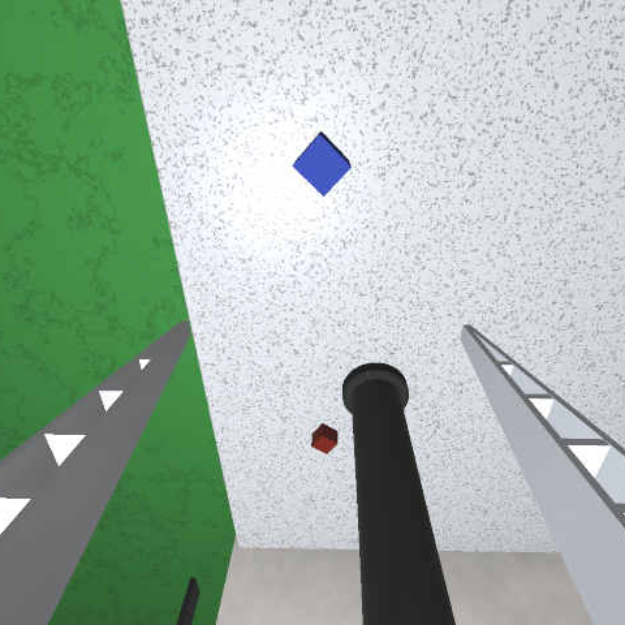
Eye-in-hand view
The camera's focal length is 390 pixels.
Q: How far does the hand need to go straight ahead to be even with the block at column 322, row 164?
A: 26 centimetres.
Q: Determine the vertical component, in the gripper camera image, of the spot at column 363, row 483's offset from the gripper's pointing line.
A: Down by 26 centimetres.
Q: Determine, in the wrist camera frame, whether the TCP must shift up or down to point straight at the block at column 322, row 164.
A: Up.
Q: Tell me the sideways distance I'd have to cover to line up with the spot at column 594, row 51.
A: Right by 24 centimetres.
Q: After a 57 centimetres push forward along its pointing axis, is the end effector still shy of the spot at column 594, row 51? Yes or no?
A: No.
